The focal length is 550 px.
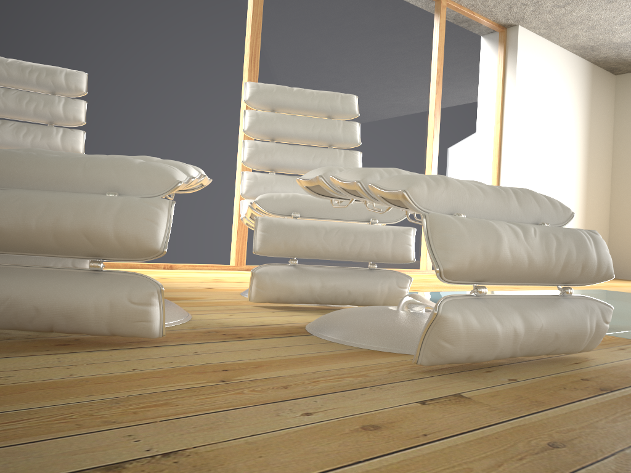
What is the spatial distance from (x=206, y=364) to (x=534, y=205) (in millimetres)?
835

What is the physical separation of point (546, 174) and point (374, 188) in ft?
16.6

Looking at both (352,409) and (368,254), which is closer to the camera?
(352,409)

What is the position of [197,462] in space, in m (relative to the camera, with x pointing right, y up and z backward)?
(-0.12, -0.25, -0.56)

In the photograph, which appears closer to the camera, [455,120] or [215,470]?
[215,470]

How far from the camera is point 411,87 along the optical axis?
4.62 m

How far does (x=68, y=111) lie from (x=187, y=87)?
1.00 m

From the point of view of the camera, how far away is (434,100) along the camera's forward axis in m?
4.78

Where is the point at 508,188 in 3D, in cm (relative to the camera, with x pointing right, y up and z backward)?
(46, 7, -129)

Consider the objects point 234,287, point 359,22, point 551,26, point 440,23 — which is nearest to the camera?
point 234,287

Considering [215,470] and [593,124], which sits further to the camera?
[593,124]

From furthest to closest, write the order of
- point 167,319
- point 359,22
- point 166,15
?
point 359,22 → point 166,15 → point 167,319

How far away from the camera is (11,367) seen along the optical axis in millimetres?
876

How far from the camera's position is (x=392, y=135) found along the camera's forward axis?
448 centimetres

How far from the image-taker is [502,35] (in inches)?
213

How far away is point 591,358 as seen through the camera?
1272 millimetres

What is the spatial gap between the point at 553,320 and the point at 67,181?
108 cm

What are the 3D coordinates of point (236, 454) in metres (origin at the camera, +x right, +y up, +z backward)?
(-0.09, -0.25, -0.59)

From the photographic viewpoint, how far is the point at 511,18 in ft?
17.0

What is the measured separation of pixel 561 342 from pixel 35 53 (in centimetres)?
284

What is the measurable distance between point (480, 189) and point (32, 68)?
7.09ft

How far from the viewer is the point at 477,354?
1032 mm

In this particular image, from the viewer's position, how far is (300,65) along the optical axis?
12.8 ft
